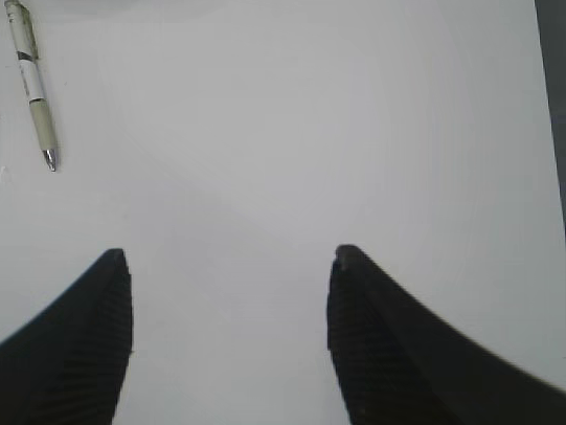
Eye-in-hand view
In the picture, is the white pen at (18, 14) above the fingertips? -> Yes.
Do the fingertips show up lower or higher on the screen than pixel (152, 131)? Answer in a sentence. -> The fingertips are lower in the image.
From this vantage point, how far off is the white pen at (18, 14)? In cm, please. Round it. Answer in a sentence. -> Its depth is about 40 cm.
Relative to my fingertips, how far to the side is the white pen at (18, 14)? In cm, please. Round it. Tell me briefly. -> 16 cm to the left, approximately.
